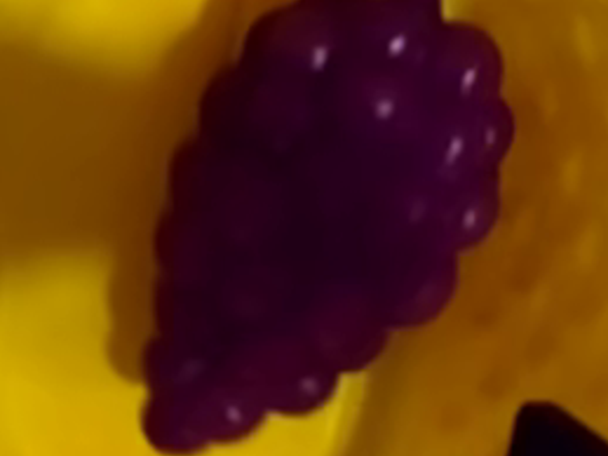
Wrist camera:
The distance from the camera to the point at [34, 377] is 9.3 inches.
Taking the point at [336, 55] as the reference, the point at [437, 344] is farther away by 1.8 inches.
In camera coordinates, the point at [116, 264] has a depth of 9.1 inches.
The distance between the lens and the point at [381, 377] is 9.5 inches.
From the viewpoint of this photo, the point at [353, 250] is 7.5 inches away.
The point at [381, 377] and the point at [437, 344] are 0.8 inches apart.
